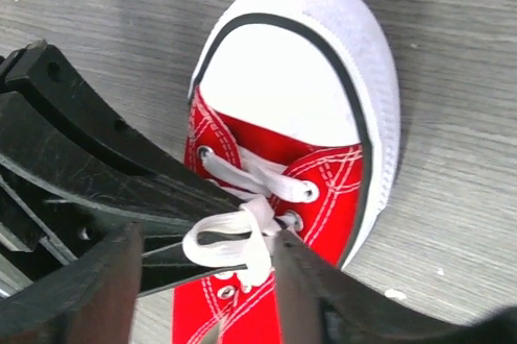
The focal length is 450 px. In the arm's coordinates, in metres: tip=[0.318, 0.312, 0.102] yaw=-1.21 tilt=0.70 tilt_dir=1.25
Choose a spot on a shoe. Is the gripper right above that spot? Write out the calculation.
Shoe: at (293, 136)
Going straight down, the gripper lands at: (240, 207)
Error right in the image ~ 0.011 m
Error up in the image ~ 0.025 m
Image right, in the arm's axes = (cos(yaw), sin(yaw)) = (cos(-1.21), sin(-1.21)) = (0.353, -0.936)
Image up, in the arm's axes = (-sin(yaw), cos(yaw)) = (0.936, 0.353)
Move = error right * image right + error up * image up = 0.011 * (0.353, -0.936) + 0.025 * (0.936, 0.353) = (0.027, -0.001) m
New position = tip + move = (0.318, 0.312) + (0.027, -0.001) = (0.345, 0.311) m
Length of the move = sqrt(0.027**2 + (-0.001)**2) = 0.027 m
Lined up (within 0.02 m)? 0.027 >= 0.02, so no
